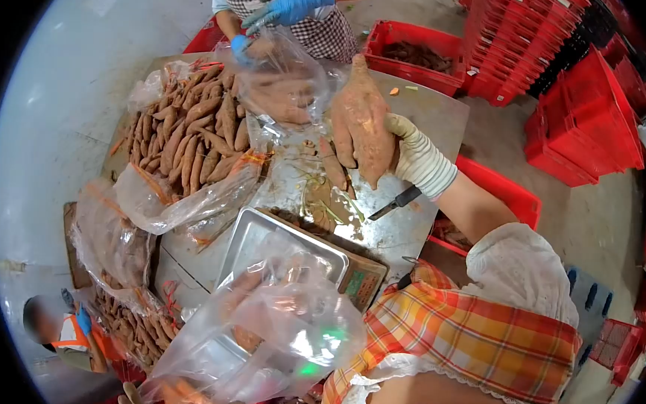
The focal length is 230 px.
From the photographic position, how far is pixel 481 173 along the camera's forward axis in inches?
31.78

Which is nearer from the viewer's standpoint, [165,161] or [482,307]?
[482,307]

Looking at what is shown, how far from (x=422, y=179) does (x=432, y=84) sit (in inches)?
46.43

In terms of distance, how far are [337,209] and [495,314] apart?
16.63 inches

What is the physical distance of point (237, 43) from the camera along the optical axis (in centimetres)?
45.8

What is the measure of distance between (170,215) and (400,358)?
0.57 m

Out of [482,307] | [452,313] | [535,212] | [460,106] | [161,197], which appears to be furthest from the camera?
[535,212]

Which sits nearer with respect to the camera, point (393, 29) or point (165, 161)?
point (165, 161)

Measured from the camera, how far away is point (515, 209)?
2.595 feet

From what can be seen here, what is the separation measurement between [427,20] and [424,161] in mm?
1923

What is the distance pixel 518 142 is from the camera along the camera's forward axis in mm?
964

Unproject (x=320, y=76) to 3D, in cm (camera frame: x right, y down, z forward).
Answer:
(-1.0, -33.1, 54.0)

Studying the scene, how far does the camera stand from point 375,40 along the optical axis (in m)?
1.15

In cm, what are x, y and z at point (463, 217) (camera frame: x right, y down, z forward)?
(20.2, 2.2, 28.7)

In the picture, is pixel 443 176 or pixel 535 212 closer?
pixel 443 176

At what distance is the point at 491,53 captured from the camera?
754 mm

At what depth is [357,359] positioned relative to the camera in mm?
237

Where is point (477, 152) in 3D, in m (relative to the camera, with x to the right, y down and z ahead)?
(0.890, -0.293, 1.081)

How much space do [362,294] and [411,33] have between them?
1563 mm

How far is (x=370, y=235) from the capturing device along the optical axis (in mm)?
504

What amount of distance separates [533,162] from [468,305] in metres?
1.41

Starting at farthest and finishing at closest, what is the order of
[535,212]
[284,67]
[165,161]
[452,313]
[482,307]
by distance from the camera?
1. [535,212]
2. [165,161]
3. [284,67]
4. [452,313]
5. [482,307]

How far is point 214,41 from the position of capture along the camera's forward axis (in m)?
1.28
